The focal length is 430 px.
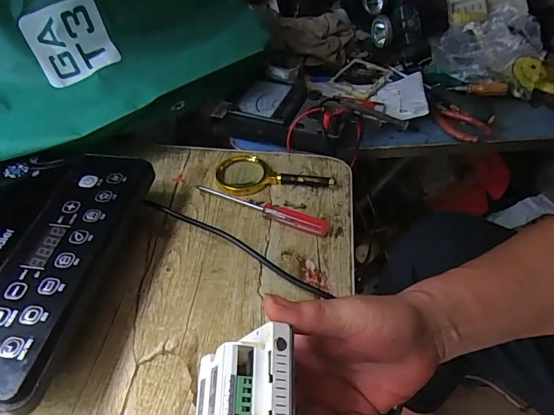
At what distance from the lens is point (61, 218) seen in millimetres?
415

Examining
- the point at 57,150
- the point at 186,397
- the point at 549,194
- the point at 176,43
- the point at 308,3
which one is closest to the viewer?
the point at 186,397

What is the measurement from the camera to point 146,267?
451 mm

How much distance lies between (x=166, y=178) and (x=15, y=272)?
0.750ft

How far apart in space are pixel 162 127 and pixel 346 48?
0.37 meters

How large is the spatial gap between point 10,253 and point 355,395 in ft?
1.07

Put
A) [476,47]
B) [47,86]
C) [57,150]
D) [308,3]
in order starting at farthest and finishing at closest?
[308,3]
[476,47]
[47,86]
[57,150]

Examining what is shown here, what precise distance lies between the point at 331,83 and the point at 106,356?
0.56m

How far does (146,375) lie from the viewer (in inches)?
14.57

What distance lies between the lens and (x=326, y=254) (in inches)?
18.33

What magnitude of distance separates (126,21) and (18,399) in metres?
0.55

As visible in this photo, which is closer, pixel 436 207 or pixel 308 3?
pixel 308 3

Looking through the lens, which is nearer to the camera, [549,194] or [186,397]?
[186,397]

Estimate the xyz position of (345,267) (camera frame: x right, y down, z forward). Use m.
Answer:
(0.073, 0.064, 0.454)

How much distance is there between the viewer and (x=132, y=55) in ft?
2.13

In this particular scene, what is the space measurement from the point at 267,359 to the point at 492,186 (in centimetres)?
90.4

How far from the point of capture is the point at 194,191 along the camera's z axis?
1.748 feet

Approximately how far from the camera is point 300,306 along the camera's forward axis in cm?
27.3

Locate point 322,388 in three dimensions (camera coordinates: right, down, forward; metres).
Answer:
(0.034, 0.133, 0.314)

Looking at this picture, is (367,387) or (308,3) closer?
(367,387)

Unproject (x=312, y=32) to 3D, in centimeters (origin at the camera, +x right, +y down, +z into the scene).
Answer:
(6.3, -31.2, 76.3)

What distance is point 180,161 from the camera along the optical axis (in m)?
0.58

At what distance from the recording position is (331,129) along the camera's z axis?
0.58m
